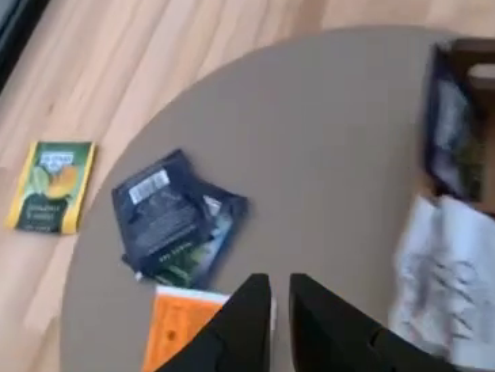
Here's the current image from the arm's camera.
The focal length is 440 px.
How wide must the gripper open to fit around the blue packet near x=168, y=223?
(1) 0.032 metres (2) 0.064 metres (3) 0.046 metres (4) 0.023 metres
2
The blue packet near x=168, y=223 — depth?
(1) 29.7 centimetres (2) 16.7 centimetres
1
